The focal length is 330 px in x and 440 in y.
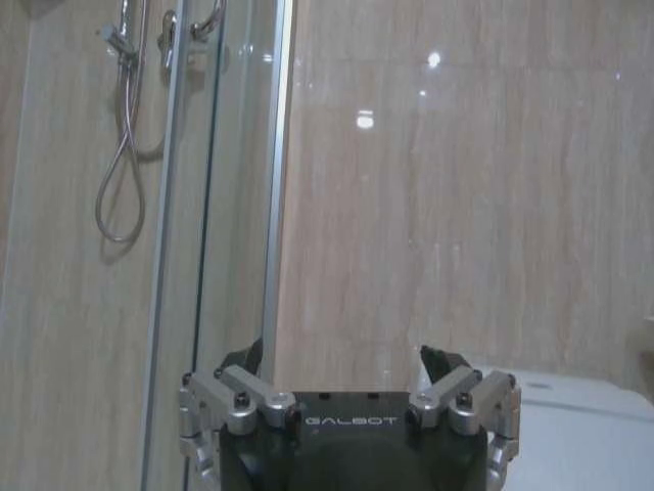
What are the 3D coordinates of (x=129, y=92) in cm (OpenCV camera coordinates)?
(-57.0, -34.8, 96.5)

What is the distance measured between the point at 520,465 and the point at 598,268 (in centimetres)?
54.5

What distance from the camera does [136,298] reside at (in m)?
0.950

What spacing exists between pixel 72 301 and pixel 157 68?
0.573 meters

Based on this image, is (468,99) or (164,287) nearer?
(164,287)

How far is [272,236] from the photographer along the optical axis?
87.0 centimetres

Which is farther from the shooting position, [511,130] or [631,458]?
[511,130]

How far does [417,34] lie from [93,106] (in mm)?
963

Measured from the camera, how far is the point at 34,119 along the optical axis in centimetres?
101.5

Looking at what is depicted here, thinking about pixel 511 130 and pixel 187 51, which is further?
pixel 511 130

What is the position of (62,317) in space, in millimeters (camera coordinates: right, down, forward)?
(-766, 145, 971)

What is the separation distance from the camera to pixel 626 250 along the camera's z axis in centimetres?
79.8

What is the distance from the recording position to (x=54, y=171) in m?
0.999

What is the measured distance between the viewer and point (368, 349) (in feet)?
2.672

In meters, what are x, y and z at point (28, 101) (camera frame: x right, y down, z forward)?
(-0.907, -0.344, 1.019)

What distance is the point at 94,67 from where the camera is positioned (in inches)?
39.46

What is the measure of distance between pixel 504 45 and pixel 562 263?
0.455 meters

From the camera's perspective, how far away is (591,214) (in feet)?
2.681

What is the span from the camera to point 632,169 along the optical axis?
814 mm

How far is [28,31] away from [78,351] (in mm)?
754

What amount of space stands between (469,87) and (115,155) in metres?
1.005
